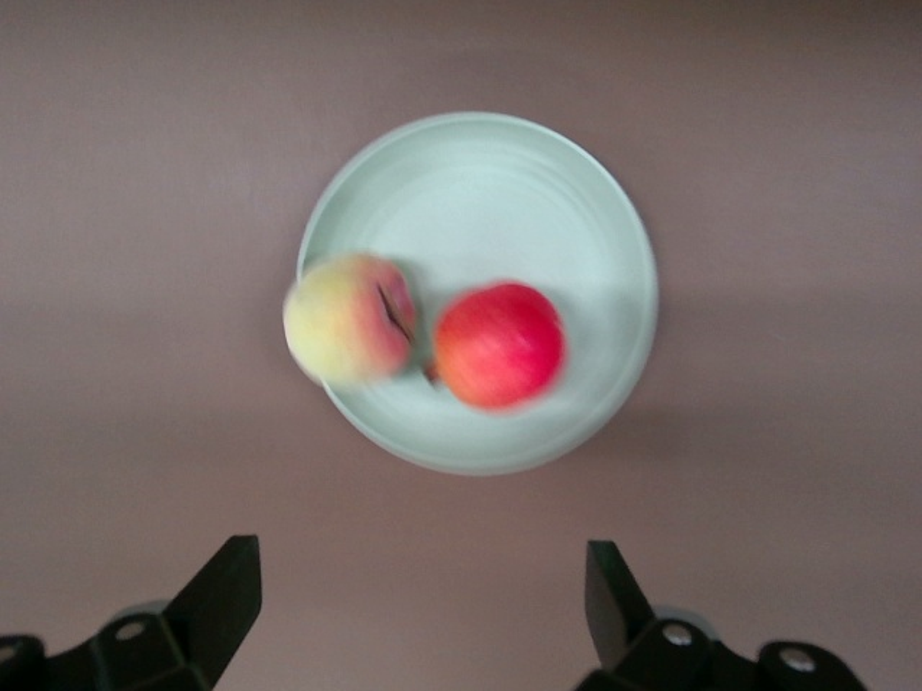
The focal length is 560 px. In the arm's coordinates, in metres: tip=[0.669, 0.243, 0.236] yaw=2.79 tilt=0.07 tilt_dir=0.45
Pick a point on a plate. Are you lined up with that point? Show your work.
Plate: at (490, 187)
Going straight down, the gripper lands at: (458, 400)
Error right in the picture ≈ 0.019 m
Error up in the picture ≈ 0.127 m
Picture right, in the arm's axes = (cos(yaw), sin(yaw)) = (cos(2.79), sin(2.79)) = (-0.939, 0.344)
Picture up, in the arm's axes = (-sin(yaw), cos(yaw)) = (-0.344, -0.939)
Move = error right · picture right + error up · picture up = 0.019 · (-0.939, 0.344) + 0.127 · (-0.344, -0.939) = (-0.062, -0.113) m
Target = tip + move = (0.669, 0.243) + (-0.062, -0.113) = (0.607, 0.130) m
Distance to move = √((-0.062)² + (-0.113)²) = 0.129 m
Lined up (within 0.02 m)? 0.129 ≥ 0.02, so no
